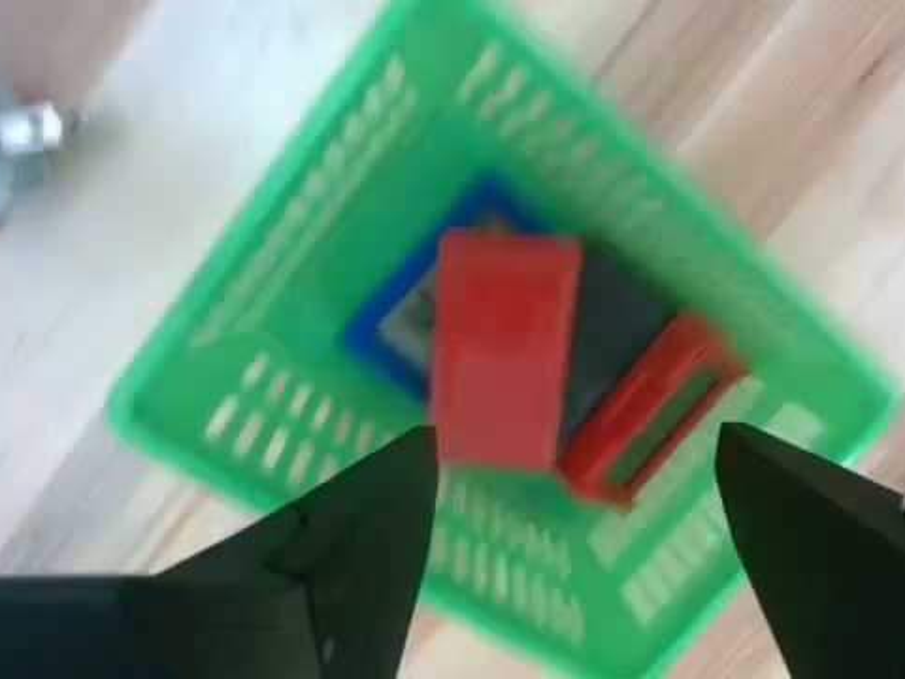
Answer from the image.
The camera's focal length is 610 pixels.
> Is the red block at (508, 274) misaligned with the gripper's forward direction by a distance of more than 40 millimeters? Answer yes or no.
no
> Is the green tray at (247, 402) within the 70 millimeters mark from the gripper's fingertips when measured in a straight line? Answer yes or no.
no
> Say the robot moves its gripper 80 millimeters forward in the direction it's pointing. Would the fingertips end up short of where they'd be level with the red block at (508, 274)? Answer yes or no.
no
